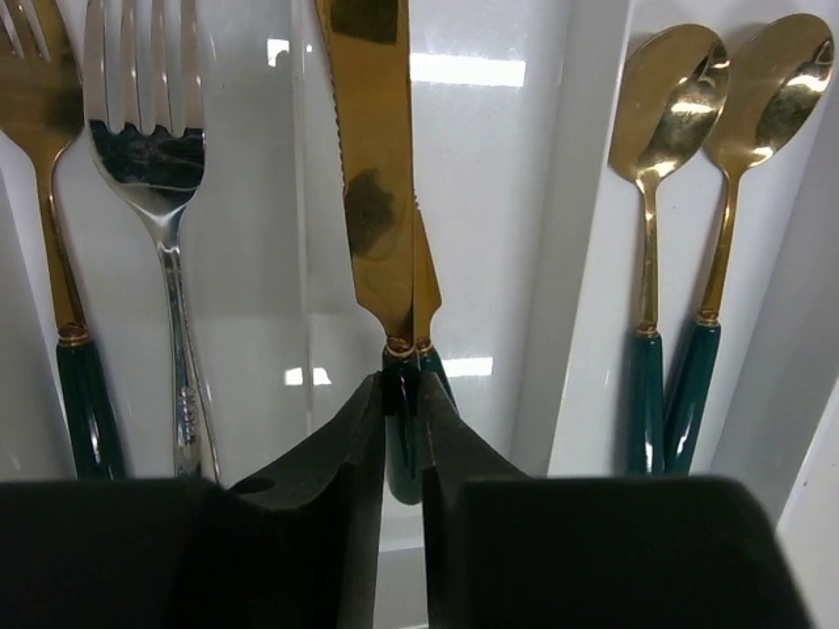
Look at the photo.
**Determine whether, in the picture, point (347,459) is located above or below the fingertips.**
below

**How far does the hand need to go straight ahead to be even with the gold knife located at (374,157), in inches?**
0.8 inches

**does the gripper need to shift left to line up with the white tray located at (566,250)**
no

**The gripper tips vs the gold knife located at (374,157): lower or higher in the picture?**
lower

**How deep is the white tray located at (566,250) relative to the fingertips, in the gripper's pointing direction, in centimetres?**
4.2 centimetres

